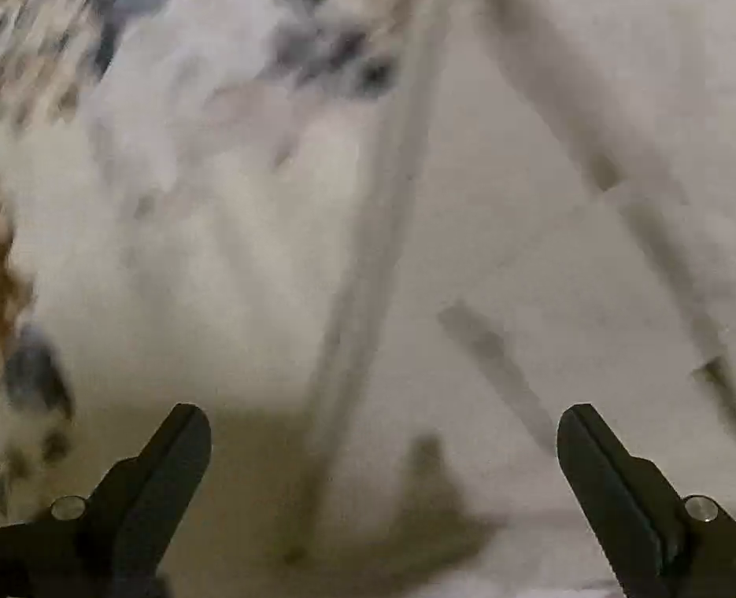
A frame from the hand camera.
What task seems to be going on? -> possibly handling fabric, but it's unclear
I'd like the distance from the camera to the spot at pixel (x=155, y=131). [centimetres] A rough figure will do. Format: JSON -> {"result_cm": 22}
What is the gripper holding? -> nothing visible
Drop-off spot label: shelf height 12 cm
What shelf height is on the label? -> 12 cm
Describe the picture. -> Two dark gripper fingers are open over a blurry, pale fabric-like surface with grey-brown stripes, and there are patches of dark blue, tan and orange-brown pattern at the left and top.
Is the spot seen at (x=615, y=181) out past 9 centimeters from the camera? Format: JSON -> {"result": true}
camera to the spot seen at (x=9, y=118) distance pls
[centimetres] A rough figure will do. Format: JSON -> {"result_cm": 24}
